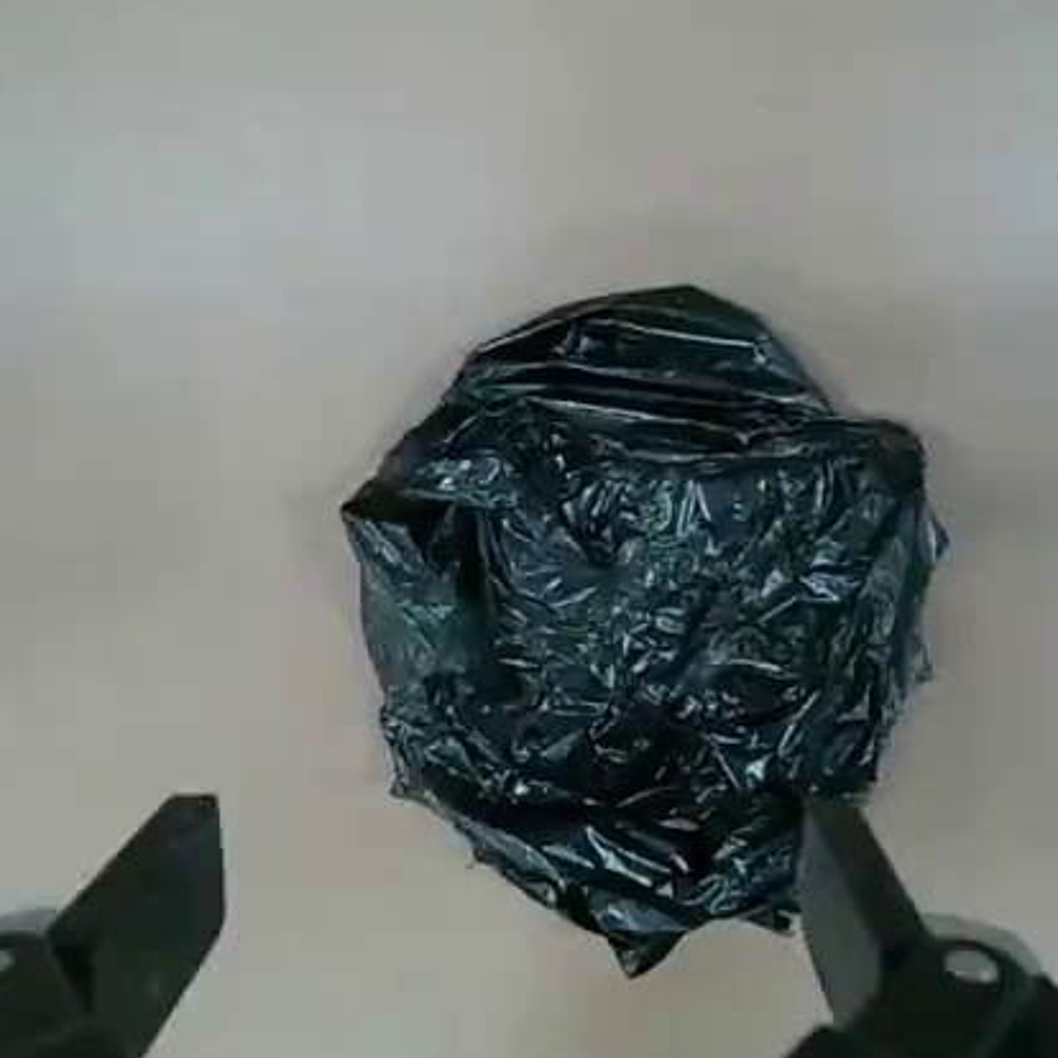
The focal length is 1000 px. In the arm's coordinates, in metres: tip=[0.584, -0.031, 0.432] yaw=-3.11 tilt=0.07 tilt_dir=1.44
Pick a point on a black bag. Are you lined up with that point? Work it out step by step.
Black bag: pixel (645, 563)
Going straight down, the gripper lands at: (577, 443)
Gap right in the image: about 0.039 m
Gap up in the image: about -0.074 m
Image right, in the arm's axes = (cos(yaw), sin(yaw)) = (cos(-3.11), sin(-3.11)) = (-1.000, -0.032)
Image up, in the arm's axes = (-sin(yaw), cos(yaw)) = (0.032, -1.000)
Move = gap right * image right + gap up * image up = 0.039 * (-1.000, -0.032) + (-0.074) * (0.032, -1.000) = (-0.041, 0.073) m
Target = tip + move = (0.584, -0.031) + (-0.041, 0.073) = (0.543, 0.042) m
Distance to move = sqrt((-0.041)^2 + 0.073^2) = 0.084 m
Lined up (within 0.02 m)? 0.084 >= 0.02, so no
